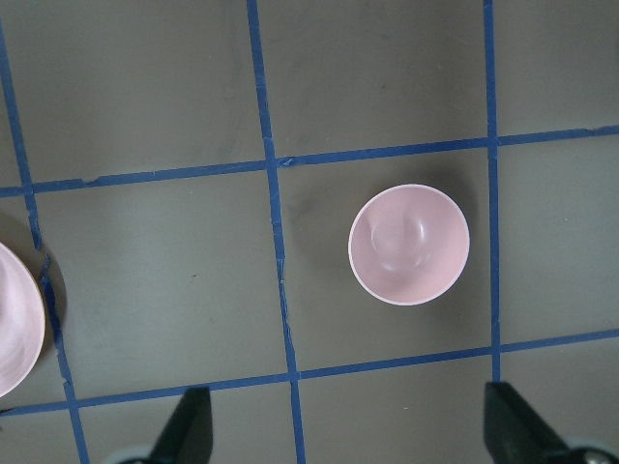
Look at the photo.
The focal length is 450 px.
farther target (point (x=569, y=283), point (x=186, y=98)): point (x=569, y=283)
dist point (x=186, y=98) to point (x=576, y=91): 40.8 centimetres
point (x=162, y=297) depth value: 47.9 centimetres
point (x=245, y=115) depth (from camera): 45.3 centimetres
